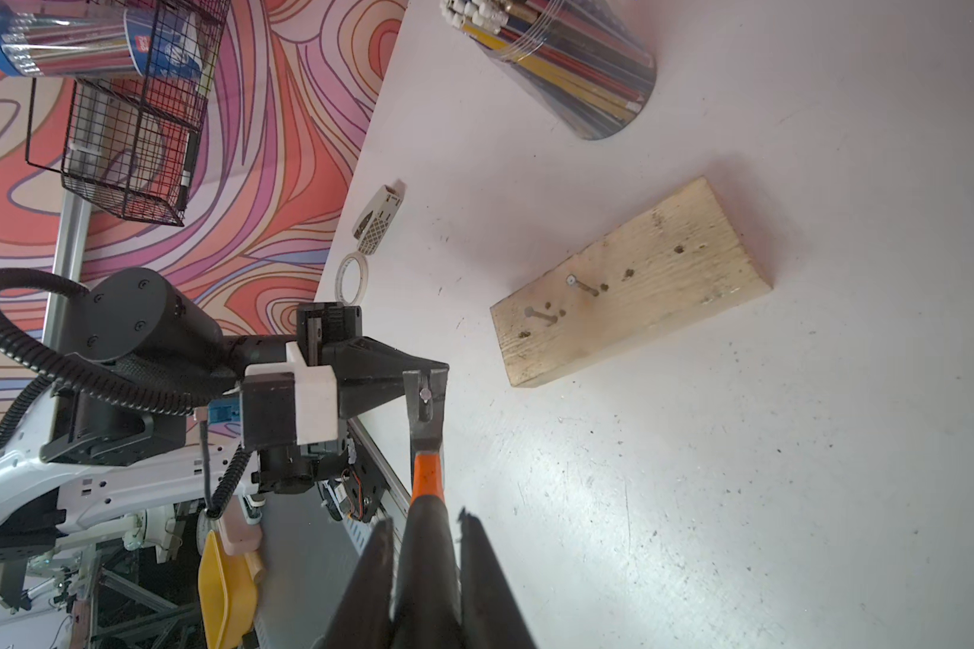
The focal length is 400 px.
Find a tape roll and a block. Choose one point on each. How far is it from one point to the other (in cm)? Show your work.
Tape roll: pixel (353, 278), depth ≈ 67.9 cm
Block: pixel (633, 285), depth ≈ 30.5 cm
Difference across the image ≈ 29.1 cm
Depth difference = 67.9 − 30.5 = 37.4 cm
Straight-line distance = √(difference across the image² + depth difference²) = √(29.1² + 37.4²) = 47.4 cm
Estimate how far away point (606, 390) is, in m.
0.349
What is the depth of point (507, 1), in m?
0.254
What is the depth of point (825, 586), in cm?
23.9
